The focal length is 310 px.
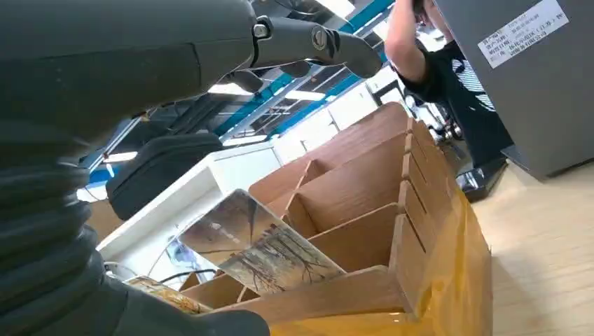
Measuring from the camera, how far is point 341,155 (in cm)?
27.2

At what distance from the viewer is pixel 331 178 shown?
0.251m

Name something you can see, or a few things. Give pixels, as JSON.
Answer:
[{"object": "box", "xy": [420, 211]}, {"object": "glossy printed card", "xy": [258, 245]}]

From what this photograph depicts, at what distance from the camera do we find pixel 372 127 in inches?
9.91
